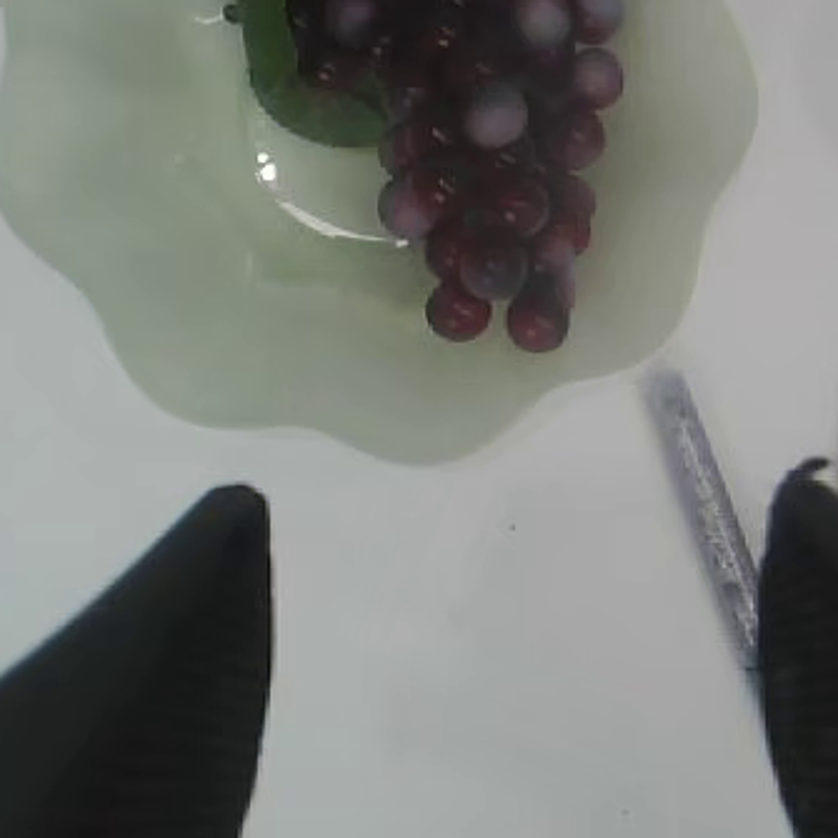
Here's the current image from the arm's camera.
1. Swinging the camera left or right would put the plate at pixel x=248, y=286 closer to the centre of view. Which is it?
left
2. If the plate at pixel x=248, y=286 were pushed to the right in the image, would it end up nearer the photo's centre?
yes
